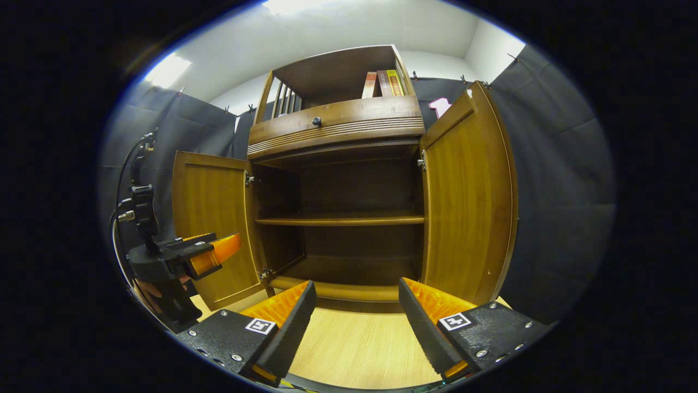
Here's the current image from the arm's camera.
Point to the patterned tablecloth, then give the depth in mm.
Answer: I can't see the patterned tablecloth here.
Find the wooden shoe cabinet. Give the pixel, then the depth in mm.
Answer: column 337, row 123, 453 mm
